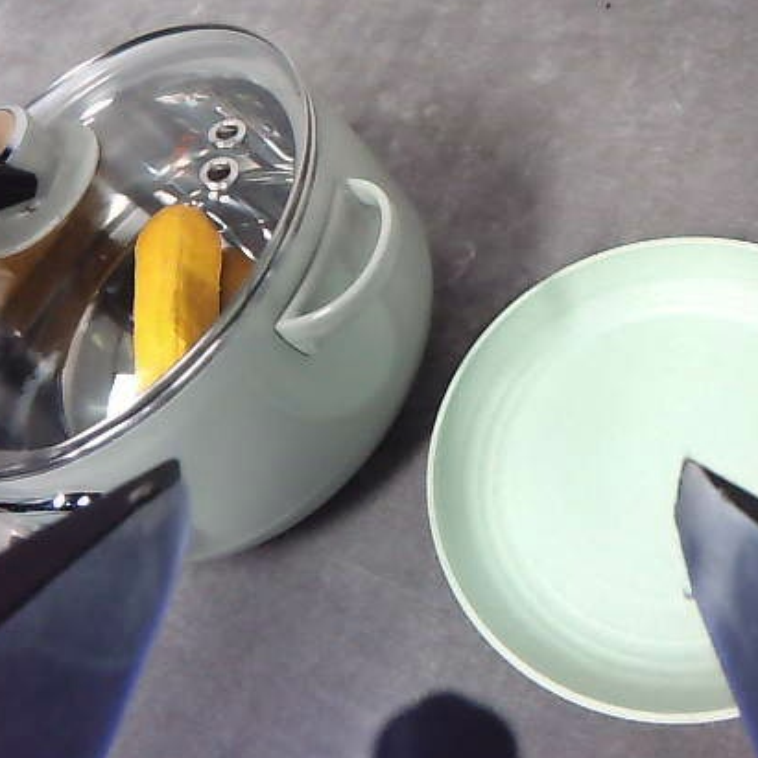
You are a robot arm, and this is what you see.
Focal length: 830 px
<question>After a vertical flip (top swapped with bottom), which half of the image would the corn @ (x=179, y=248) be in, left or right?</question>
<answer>Left</answer>
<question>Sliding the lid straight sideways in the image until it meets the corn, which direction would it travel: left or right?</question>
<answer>Right</answer>
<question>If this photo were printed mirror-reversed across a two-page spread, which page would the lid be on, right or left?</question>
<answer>Right</answer>
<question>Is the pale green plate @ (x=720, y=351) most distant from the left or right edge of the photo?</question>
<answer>Left</answer>
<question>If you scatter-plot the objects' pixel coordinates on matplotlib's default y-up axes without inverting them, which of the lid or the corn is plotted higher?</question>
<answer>The lid</answer>
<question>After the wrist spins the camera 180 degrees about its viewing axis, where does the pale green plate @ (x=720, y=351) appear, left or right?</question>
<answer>Left</answer>
